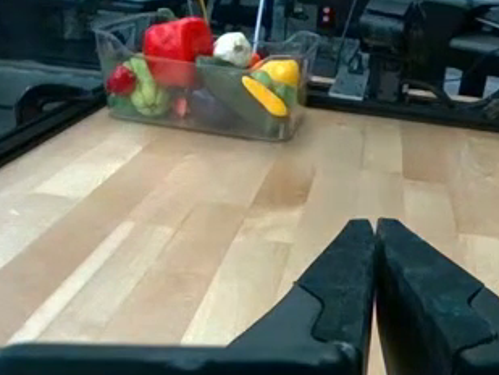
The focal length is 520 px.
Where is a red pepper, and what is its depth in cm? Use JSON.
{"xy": [178, 39], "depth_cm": 60.3}
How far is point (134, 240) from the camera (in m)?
0.402
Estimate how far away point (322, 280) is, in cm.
7.5
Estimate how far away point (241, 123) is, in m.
0.616
